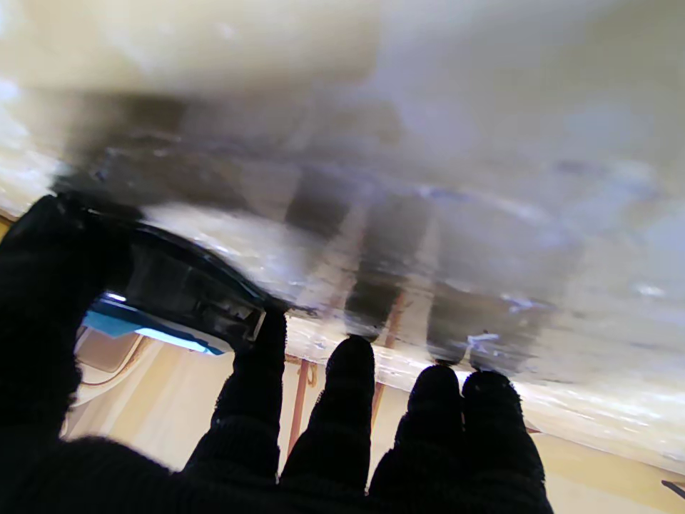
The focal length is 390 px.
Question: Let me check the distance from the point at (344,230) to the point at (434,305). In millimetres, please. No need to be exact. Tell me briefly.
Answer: Around 37 mm, point to point.

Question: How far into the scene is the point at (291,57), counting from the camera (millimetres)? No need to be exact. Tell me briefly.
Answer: 33 mm, roughly.

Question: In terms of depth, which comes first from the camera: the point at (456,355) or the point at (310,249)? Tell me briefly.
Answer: It looks like the point at (310,249) is nearer.

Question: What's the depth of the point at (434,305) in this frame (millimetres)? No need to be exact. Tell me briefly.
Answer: It's about 92 mm away.

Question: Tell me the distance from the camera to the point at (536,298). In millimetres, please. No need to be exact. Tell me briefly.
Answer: 69 mm from the camera.

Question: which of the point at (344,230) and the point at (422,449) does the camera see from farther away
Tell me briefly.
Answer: Looks like the point at (422,449).

